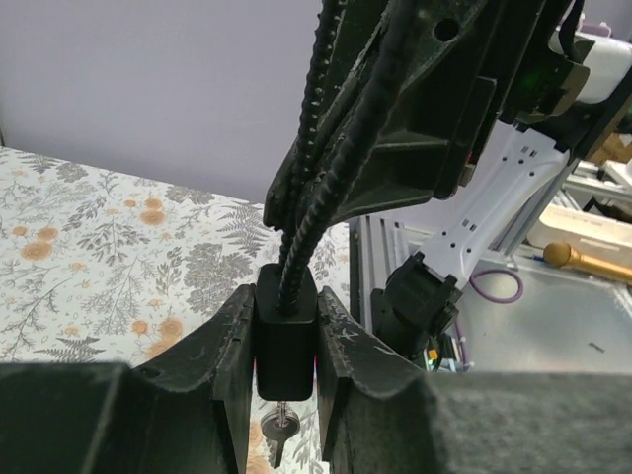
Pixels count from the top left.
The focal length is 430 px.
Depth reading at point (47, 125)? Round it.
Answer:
77 centimetres or so.
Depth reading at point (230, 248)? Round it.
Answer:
69 centimetres or so.
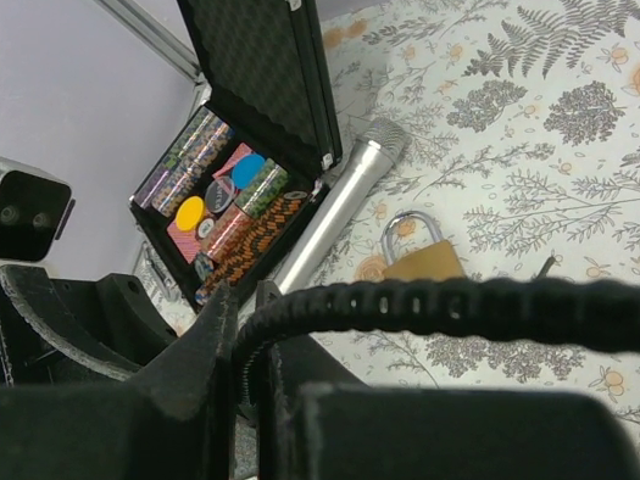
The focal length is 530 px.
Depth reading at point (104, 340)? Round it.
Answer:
22 centimetres or so.
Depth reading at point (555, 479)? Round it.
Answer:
3 centimetres or so.
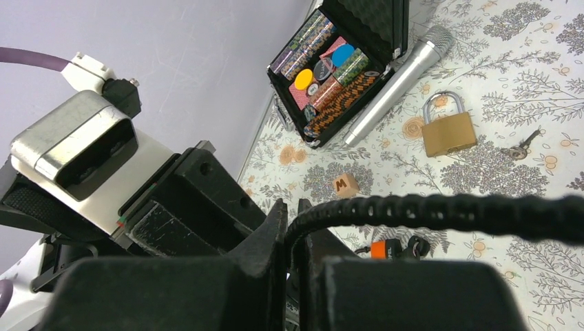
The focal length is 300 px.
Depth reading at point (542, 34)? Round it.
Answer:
40 centimetres or so.
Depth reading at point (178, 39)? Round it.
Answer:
65 centimetres or so.
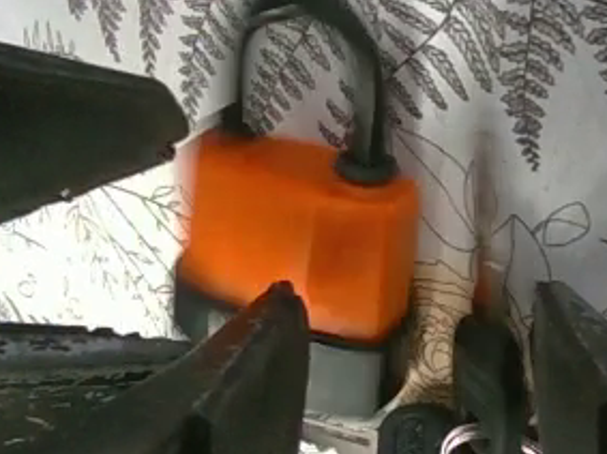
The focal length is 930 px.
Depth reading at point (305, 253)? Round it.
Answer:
15 centimetres or so.
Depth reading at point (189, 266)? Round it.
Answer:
17 centimetres or so.
